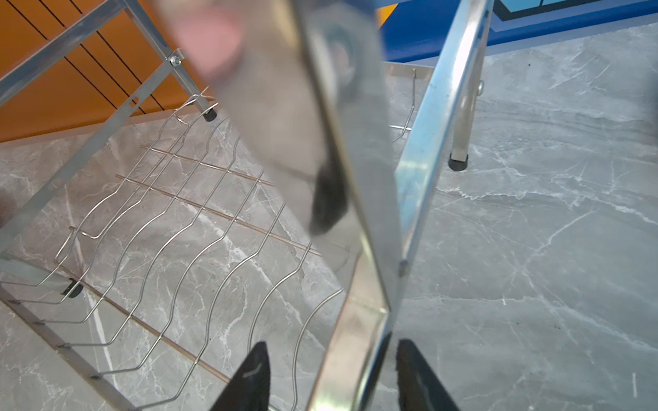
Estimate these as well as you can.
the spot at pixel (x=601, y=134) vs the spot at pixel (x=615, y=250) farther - the spot at pixel (x=601, y=134)
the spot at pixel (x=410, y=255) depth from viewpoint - 8.6 centimeters
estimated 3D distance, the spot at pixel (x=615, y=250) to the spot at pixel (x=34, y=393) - 46.1 centimeters
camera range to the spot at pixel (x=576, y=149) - 24.0 centimeters
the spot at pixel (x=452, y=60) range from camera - 11.3 centimeters
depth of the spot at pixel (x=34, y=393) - 25.6 centimeters
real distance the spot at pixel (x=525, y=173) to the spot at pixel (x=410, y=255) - 21.3 centimeters
